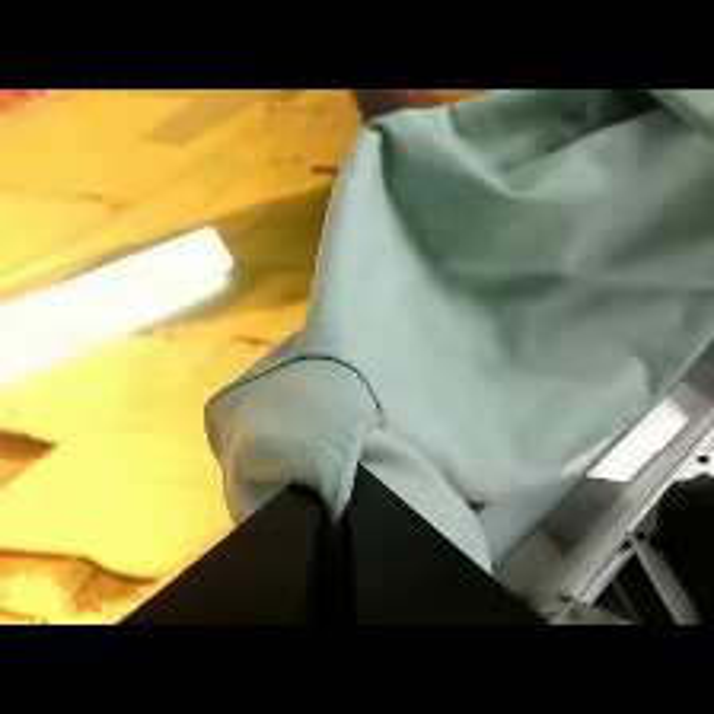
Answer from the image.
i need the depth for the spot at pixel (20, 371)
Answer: 463 millimetres
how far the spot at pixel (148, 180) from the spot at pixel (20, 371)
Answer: 160 millimetres
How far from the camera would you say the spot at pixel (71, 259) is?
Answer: 491 millimetres
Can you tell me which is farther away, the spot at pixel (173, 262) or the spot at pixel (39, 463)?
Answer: the spot at pixel (173, 262)
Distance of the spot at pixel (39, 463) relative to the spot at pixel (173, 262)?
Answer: 160 millimetres
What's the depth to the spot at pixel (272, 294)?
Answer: 559 millimetres
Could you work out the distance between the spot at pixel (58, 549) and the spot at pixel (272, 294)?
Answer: 227 millimetres
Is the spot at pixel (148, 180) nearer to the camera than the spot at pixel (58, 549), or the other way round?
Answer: the spot at pixel (58, 549)
